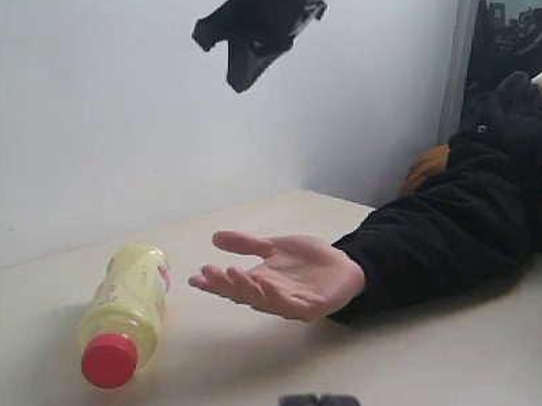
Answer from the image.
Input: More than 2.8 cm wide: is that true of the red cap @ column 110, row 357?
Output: Yes
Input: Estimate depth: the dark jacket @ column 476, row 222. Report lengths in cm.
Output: 77.8
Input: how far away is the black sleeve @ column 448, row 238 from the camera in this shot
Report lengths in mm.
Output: 741
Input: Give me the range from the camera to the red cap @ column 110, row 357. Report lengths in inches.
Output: 20.2
